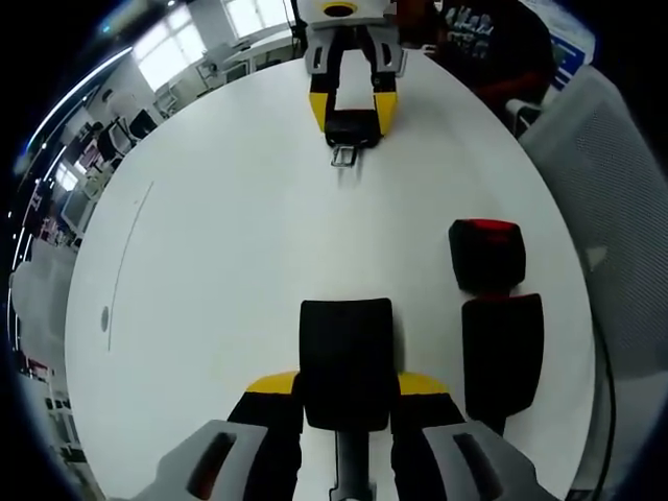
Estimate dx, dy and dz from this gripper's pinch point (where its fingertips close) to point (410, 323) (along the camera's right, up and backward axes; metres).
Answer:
(0.042, 0.020, -0.024)

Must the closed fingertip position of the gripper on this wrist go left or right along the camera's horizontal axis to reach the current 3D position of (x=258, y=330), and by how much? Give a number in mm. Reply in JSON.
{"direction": "left", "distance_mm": 66}

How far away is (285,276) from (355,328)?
0.257 ft

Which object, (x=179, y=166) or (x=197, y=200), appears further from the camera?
(x=179, y=166)

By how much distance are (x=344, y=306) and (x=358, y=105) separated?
0.873 feet

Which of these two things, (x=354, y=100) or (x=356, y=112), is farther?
(x=354, y=100)

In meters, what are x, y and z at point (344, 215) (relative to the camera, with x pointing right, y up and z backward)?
(0.002, 0.040, -0.175)

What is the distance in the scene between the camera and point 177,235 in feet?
0.647

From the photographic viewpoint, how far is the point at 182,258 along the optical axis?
0.184 meters

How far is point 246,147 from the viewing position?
0.233 m

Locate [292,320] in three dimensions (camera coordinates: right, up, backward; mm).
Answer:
(-35, -39, -150)

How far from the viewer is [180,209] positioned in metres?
0.213

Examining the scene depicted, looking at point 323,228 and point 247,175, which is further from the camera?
point 247,175

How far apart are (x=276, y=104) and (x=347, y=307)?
33.8cm

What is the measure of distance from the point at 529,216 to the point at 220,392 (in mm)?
317

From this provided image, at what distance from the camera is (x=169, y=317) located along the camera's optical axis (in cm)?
16.2

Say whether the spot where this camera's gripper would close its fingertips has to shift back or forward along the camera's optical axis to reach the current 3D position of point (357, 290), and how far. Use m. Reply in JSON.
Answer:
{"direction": "forward", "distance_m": 0.037}

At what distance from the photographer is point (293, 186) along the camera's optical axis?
0.195 m

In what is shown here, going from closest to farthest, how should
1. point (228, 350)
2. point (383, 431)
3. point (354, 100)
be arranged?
point (383, 431)
point (228, 350)
point (354, 100)

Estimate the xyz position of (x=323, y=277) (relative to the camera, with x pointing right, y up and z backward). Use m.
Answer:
(-0.014, -0.009, -0.159)

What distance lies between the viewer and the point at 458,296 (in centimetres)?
14.1

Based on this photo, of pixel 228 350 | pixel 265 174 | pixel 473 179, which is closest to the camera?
pixel 228 350

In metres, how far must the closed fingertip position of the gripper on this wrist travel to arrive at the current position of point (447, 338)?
0.070

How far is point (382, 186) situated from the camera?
0.597 ft

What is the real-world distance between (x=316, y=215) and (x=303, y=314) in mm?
94

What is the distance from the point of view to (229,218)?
192mm

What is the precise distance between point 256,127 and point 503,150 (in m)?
0.327
